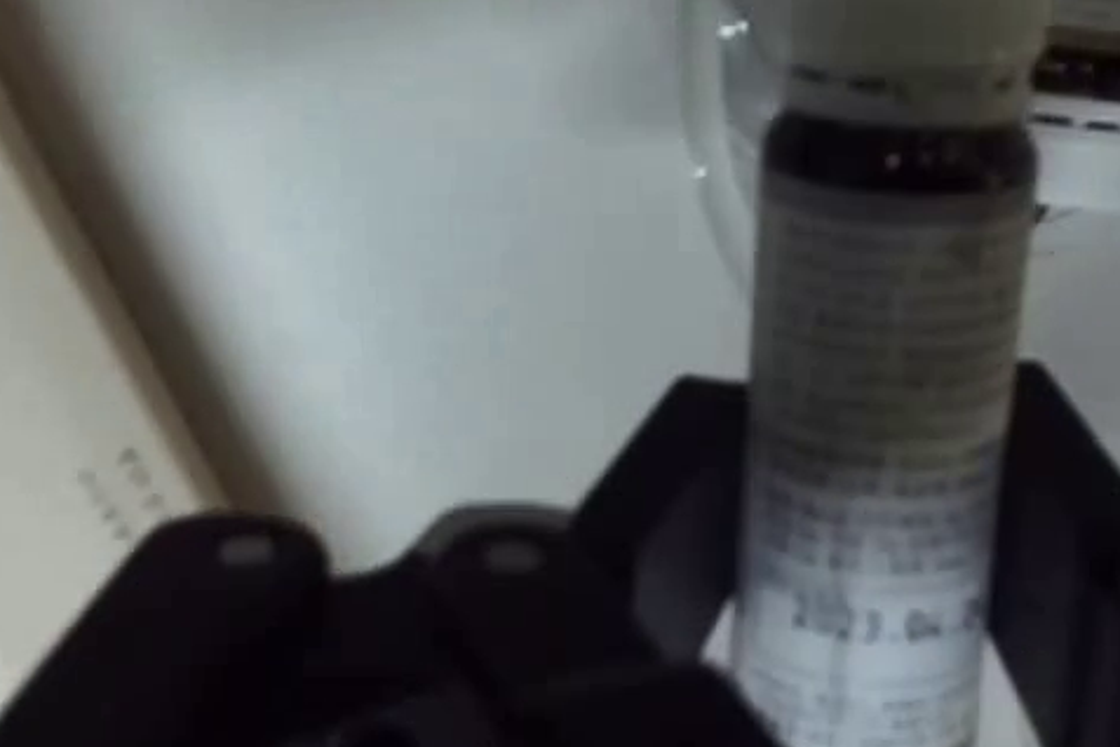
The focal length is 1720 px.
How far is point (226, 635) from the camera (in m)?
0.111
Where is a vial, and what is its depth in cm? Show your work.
Pixel: (898, 167)
Edges: (749, 366), (1011, 385)
Size in the image = sqrt((1011 - 749)^2 + (385 - 366)^2) = 263 px
Actual size ≈ 2.3 cm
Distance from the camera = focal length * actual size / size in the image = 1720 * 2.3 / 263 = 15.0 cm
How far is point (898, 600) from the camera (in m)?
0.154
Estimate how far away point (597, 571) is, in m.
0.124
